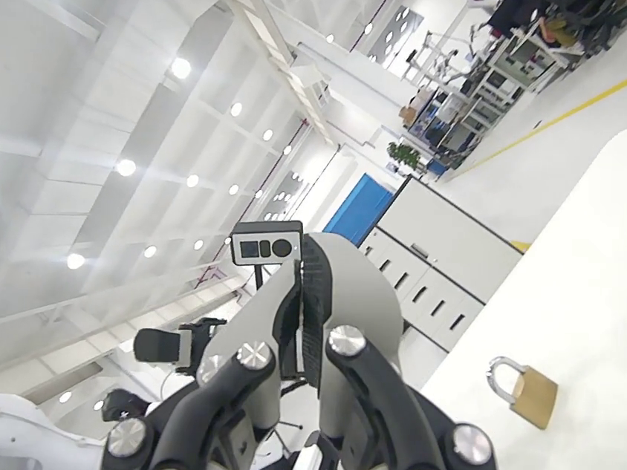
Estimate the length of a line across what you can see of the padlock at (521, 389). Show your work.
Real size: about 4.3 cm
Endpoints: (509, 408), (535, 369)
Size in the image = sqrt((535 - 509)^2 + (408 - 369)^2) = 47 px
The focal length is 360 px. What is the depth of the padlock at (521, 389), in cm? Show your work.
Depth = focal length * real size / size in the image = 360 * 4.3 / 47 = 32.9 cm
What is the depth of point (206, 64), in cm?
484.6
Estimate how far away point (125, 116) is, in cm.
410.7
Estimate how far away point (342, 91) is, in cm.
612.4
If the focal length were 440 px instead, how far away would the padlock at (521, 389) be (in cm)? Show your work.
Depth = focal length * real size / size in the image = 440 * 4.3 / 47 = 40.3 cm
